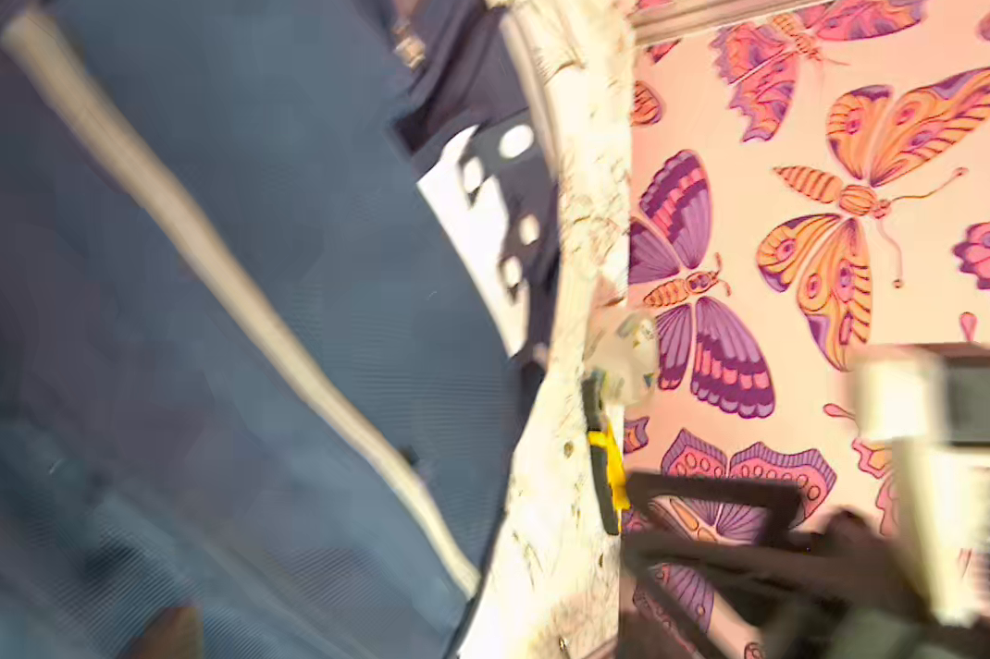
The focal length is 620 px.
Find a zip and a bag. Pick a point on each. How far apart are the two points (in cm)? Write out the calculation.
Zip: at (36, 43), depth ≈ 13.5 cm
Bag: at (61, 194), depth ≈ 13.5 cm
Gap across the image ≈ 3.1 cm
Depth gap = 13.5 − 13.5 = 0.0 cm
Straight-line distance = √(gap across the image² + depth gap²) = √(3.1² + 0.0²) = 3.1 cm
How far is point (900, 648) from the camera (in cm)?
20.4
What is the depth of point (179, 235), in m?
0.16
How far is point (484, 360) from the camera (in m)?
0.29
